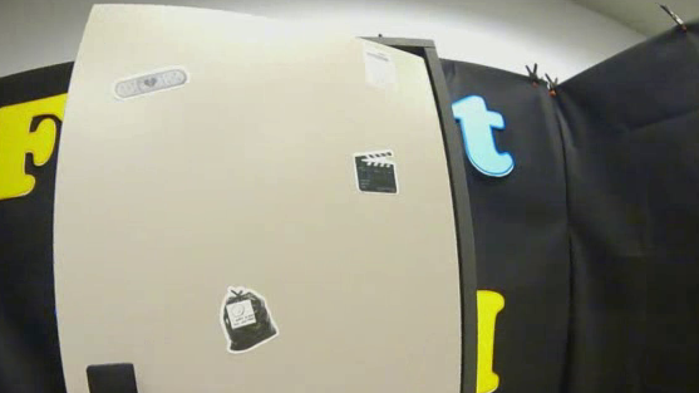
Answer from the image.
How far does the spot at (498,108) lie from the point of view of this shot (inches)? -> Looks like 42.5 in.
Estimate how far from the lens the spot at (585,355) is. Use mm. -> 869 mm from the camera.
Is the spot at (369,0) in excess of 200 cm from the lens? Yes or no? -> No
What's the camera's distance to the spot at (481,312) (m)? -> It's about 0.884 m away.
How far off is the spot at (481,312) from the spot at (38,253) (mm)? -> Close to 1044 mm.
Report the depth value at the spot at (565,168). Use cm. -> The depth is 107.5 cm.
